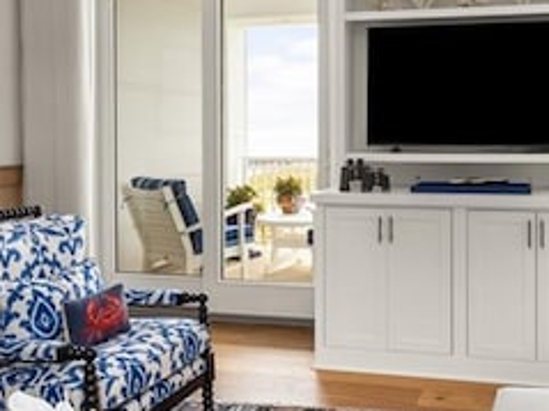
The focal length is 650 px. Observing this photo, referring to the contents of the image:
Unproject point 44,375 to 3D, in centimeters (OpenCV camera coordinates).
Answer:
(-72, 54, 246)

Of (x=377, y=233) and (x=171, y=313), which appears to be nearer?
(x=377, y=233)

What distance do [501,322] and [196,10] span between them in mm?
2818

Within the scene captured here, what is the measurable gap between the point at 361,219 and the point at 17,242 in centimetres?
161

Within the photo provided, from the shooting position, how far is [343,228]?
357cm

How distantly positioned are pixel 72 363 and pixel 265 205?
6.90 feet

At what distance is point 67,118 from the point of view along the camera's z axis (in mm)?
4586

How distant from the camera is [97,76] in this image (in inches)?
186

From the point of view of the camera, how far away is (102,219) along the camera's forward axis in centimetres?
485

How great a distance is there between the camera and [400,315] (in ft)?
11.4

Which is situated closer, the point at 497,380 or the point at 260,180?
the point at 497,380

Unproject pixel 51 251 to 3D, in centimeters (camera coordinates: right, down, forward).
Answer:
(-83, 16, 284)

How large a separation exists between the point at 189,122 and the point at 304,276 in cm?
128

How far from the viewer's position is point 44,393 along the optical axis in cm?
241

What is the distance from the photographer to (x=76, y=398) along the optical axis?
7.84 feet

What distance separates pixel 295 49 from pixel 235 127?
0.65 meters

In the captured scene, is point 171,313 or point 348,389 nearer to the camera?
point 348,389

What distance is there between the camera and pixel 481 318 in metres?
3.27

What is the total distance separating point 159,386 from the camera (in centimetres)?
270

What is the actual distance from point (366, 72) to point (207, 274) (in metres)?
1.78

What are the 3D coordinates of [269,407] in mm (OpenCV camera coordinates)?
(14, 913, 3194)
